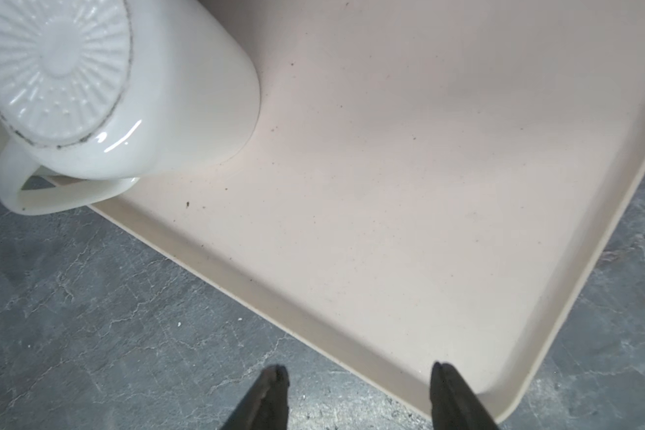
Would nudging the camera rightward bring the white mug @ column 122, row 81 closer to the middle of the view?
no
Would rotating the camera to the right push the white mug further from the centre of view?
yes
